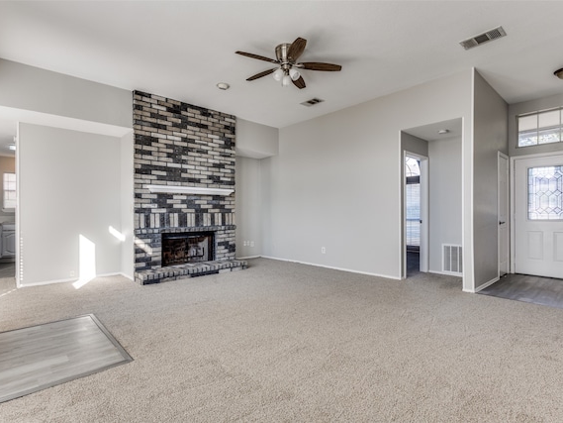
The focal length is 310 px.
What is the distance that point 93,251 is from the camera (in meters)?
5.10

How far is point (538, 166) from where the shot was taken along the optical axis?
4.99 metres

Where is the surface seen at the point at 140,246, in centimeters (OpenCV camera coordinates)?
(-219, 54, 491)

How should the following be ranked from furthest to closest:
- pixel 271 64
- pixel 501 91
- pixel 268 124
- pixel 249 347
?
1. pixel 268 124
2. pixel 501 91
3. pixel 271 64
4. pixel 249 347

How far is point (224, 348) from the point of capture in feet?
8.00

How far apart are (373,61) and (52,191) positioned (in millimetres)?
4893

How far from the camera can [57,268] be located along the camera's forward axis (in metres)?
4.78

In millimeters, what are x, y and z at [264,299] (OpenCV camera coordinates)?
(-199, 1055, 3745)

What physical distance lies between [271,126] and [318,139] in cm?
120

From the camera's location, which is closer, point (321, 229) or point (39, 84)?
point (39, 84)

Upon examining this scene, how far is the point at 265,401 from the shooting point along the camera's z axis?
1755mm

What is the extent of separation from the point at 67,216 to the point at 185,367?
12.8 feet

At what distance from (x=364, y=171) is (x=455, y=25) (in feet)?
8.20

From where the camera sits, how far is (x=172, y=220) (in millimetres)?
5239

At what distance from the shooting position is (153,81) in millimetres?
4461

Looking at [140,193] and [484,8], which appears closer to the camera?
[484,8]

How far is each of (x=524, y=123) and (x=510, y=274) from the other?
100 inches

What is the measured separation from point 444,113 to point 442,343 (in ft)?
10.3

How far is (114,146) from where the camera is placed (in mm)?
5291

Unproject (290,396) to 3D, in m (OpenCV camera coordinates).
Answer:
(0.05, 1.07, 1.80)

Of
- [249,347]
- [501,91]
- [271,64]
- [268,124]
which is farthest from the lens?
[268,124]

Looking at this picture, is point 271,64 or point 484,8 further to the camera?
point 271,64

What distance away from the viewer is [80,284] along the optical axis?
4.61 meters
